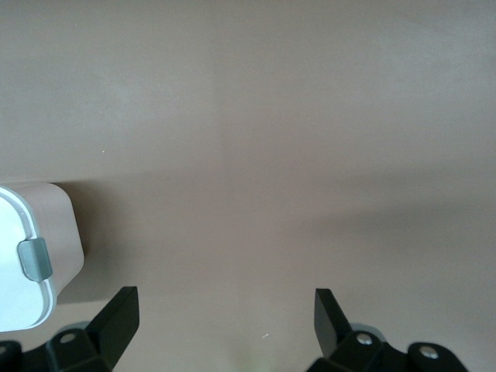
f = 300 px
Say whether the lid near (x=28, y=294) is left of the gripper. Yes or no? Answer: Yes
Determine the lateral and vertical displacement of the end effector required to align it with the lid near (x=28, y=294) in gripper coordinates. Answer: Left by 12.6 in, then down by 5.3 in
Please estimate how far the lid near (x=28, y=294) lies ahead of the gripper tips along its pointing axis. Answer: Approx. 10.7 in
